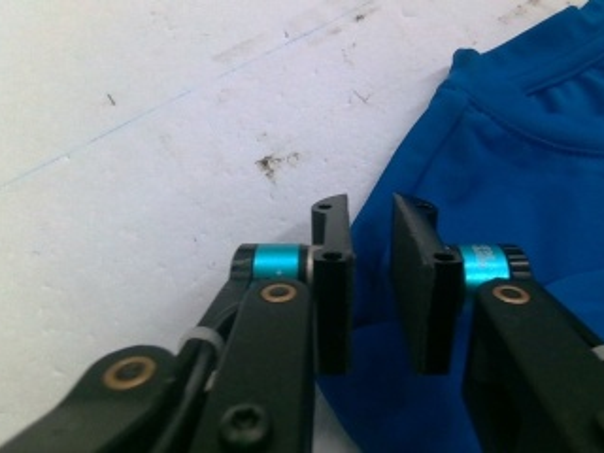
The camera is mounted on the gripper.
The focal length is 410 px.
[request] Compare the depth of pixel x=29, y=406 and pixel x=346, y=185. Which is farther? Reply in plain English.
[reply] Pixel x=346, y=185.
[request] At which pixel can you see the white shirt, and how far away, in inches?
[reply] I don't see any white shirt in this image.
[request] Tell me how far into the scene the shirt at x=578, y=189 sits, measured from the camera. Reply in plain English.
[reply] 4.7 inches or so.
